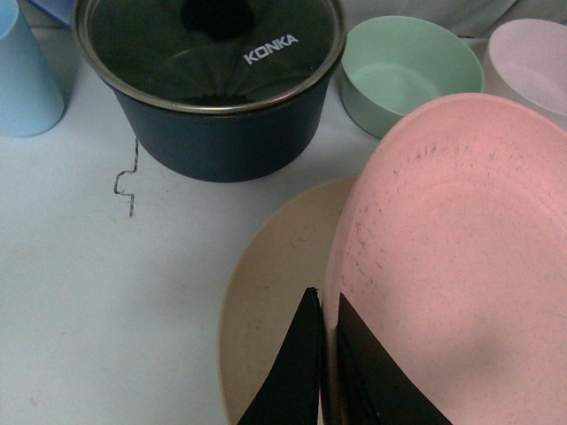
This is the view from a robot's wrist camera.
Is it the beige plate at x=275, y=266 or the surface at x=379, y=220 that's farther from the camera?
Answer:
The beige plate at x=275, y=266
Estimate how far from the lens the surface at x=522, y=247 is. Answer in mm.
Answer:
About 161 millimeters
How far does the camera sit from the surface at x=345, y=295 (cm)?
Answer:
About 11.8 centimeters
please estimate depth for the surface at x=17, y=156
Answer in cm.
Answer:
About 27.0 centimeters
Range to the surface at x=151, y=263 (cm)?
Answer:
About 23.9 centimeters
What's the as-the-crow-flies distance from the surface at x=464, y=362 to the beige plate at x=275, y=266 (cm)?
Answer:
About 11.5 centimeters
